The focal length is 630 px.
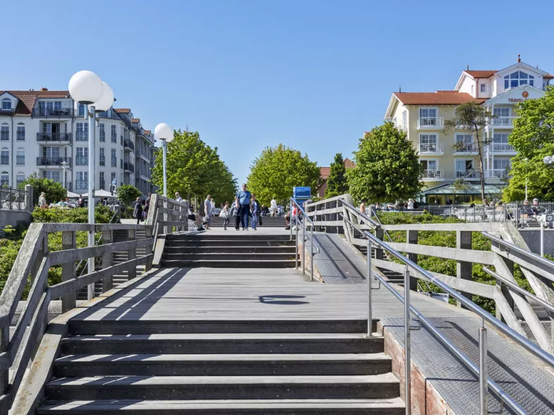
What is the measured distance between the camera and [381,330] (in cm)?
620

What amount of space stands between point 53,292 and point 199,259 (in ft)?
27.4

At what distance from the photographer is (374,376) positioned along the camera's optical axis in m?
5.60

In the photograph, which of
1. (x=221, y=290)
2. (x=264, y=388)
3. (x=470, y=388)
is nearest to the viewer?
(x=470, y=388)

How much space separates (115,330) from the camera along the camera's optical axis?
6.30 meters

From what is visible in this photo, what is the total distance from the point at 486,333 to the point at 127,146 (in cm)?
7428

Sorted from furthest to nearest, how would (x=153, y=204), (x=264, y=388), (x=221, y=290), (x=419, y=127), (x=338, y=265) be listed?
(x=419, y=127)
(x=153, y=204)
(x=338, y=265)
(x=221, y=290)
(x=264, y=388)

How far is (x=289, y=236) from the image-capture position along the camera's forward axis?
54.6ft

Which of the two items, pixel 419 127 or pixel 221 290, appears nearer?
pixel 221 290

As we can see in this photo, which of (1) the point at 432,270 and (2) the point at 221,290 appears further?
(1) the point at 432,270

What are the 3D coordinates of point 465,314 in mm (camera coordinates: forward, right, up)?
(6888, 2033, -1154)

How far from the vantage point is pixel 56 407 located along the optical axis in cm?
500

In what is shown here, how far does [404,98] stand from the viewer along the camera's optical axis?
244 ft

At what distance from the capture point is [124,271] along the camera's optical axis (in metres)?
10.5

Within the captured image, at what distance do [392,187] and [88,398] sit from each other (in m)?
52.4

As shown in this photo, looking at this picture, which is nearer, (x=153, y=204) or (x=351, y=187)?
(x=153, y=204)

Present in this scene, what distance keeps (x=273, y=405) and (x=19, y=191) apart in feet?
87.6

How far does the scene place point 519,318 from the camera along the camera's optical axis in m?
7.70

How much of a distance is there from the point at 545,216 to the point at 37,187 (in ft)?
98.5

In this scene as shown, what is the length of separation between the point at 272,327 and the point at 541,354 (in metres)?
3.87

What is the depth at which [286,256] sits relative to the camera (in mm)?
15110

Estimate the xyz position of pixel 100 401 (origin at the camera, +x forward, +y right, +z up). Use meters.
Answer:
(5.19, -1.48, -1.62)

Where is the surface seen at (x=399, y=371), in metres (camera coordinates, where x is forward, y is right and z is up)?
(5.45, 1.04, -1.41)
